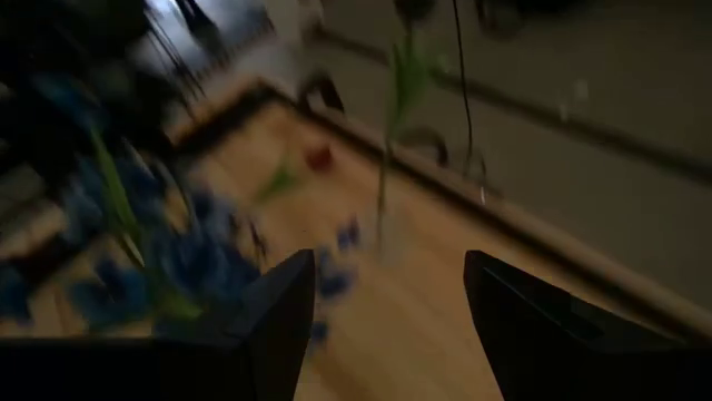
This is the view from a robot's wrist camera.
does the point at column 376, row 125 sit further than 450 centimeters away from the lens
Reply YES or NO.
NO
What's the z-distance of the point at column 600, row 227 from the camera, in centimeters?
About 129.8 centimeters
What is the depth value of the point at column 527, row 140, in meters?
About 1.603 meters
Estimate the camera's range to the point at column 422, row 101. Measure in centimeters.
About 192.1 centimeters
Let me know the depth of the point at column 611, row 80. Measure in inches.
About 66.1 inches
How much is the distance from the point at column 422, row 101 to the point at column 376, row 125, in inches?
About 10.8 inches
